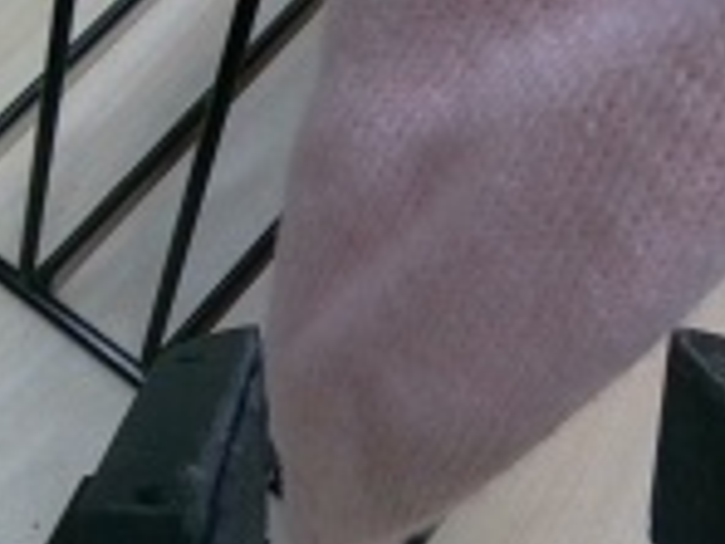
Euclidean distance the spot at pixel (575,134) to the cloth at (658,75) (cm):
0.9
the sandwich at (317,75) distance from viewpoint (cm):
Not in the image
